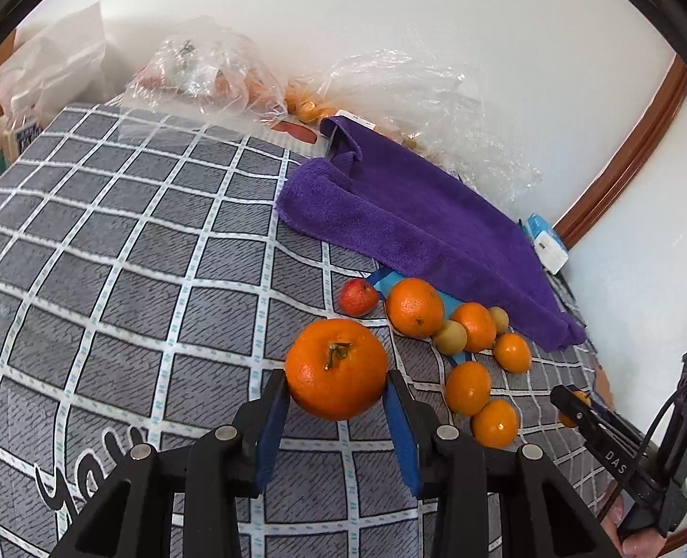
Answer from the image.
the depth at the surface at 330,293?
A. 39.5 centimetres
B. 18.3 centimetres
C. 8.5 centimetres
B
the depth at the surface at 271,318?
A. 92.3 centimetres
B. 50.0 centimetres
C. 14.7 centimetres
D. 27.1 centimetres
C
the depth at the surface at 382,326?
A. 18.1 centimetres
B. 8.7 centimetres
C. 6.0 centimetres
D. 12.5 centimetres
A
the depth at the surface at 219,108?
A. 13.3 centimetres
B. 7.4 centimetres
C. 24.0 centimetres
C
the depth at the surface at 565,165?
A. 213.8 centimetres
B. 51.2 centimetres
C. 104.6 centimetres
B
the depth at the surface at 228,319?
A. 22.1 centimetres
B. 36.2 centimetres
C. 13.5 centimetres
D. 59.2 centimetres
C
